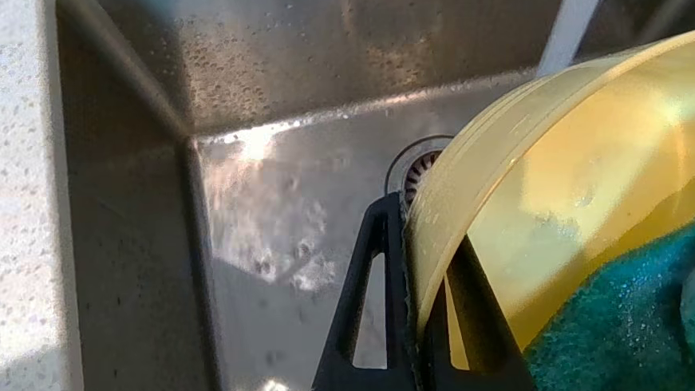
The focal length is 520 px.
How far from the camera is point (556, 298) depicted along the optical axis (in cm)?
15.9

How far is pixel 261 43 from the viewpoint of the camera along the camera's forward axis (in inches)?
16.12

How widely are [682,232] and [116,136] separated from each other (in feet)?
1.11

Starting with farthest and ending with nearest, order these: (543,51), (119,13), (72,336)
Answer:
1. (543,51)
2. (119,13)
3. (72,336)

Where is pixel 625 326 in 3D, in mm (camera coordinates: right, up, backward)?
(72, -34, -130)

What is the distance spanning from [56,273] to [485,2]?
35.6 cm

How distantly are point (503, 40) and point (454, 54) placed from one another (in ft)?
0.14

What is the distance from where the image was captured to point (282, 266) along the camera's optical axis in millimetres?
461

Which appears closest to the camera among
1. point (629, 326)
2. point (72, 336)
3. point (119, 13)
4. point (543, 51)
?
point (629, 326)

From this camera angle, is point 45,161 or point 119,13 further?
point 119,13

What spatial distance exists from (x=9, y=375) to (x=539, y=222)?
244 mm

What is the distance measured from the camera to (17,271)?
257 mm

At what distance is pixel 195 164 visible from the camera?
49.7cm

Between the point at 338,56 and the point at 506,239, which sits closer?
the point at 506,239

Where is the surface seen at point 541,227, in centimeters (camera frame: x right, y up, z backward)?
(5.9, -1.0, -15.5)

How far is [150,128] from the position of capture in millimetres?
425

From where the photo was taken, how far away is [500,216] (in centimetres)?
15.3

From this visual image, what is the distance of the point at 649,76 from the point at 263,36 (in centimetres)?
31.6

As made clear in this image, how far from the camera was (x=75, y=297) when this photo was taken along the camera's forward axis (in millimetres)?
260

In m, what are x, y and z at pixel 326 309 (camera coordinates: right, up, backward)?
(-0.018, -0.099, -0.448)

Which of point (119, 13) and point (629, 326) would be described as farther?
point (119, 13)

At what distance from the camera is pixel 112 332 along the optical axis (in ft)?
0.93

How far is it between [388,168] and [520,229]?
338mm
